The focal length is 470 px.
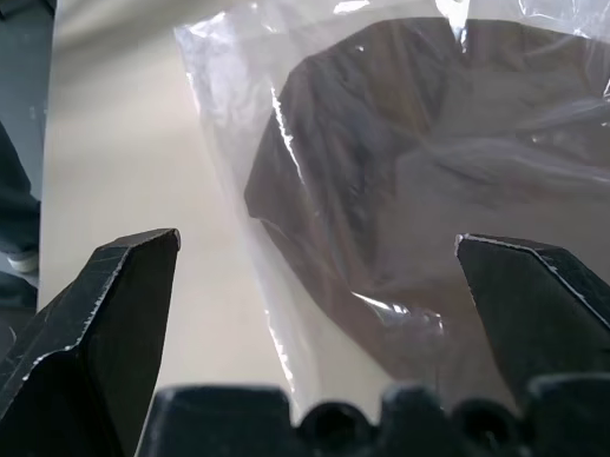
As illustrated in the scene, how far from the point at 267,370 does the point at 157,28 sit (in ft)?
0.959

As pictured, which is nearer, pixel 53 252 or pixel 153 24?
pixel 53 252

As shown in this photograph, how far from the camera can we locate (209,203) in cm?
24.9

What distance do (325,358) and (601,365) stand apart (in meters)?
0.141

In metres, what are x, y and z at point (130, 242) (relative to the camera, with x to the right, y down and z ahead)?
(-0.030, 0.002, 0.080)

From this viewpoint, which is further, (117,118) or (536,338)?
(117,118)

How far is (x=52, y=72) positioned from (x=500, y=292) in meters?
0.361

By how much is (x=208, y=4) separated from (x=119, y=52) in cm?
8.5

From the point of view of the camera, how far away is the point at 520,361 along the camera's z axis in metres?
0.080

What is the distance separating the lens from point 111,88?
321 mm

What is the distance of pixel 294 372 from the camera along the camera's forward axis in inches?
7.66

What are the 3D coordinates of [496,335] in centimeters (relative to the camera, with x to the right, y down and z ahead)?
(3.6, 2.0, 8.9)

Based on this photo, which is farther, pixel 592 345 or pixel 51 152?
pixel 51 152

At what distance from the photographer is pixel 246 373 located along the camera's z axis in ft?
0.647

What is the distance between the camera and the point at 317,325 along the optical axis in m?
0.203

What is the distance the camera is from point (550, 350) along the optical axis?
73 mm

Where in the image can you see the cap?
(419, 152)

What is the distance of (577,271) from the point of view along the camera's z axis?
0.237ft
